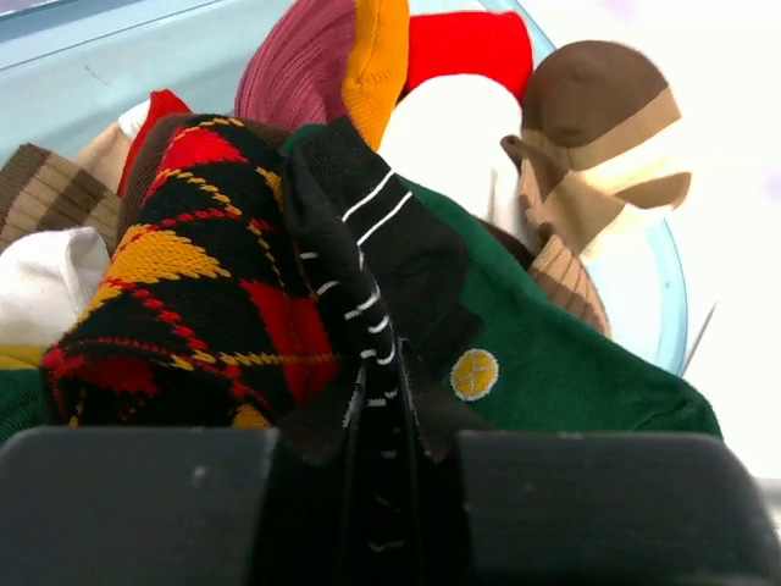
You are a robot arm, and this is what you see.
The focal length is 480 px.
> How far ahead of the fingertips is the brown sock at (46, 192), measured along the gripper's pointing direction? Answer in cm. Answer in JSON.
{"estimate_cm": 4.4}
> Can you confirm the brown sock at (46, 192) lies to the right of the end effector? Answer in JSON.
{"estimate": false}
